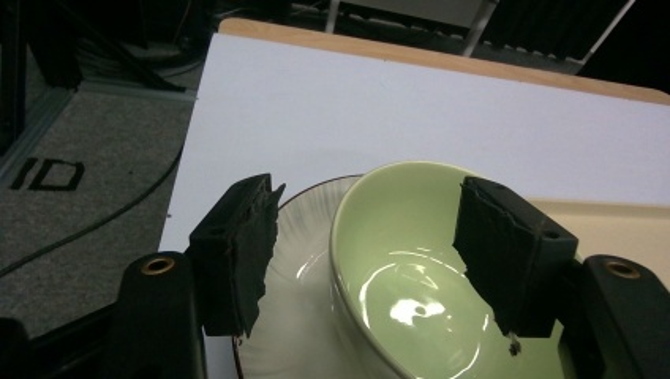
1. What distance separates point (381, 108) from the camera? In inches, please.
approximately 13.6 inches
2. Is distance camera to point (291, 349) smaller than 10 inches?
yes
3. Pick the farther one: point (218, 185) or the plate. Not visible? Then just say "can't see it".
point (218, 185)
